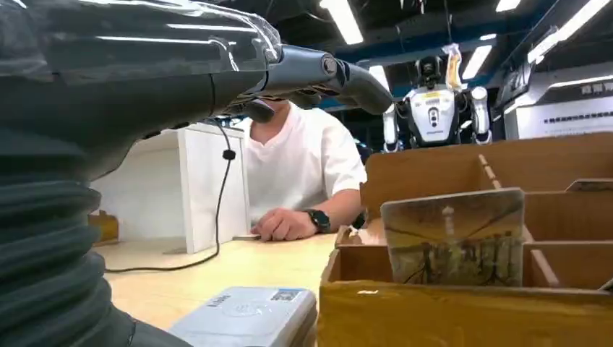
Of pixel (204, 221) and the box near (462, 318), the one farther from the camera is pixel (204, 221).
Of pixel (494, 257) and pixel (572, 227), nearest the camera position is pixel (494, 257).
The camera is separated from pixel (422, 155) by 27.3 centimeters.
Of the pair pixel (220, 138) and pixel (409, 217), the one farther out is pixel (220, 138).
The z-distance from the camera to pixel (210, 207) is 59.7 centimeters.
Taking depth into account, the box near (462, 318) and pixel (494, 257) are 2.8 centimeters apart.
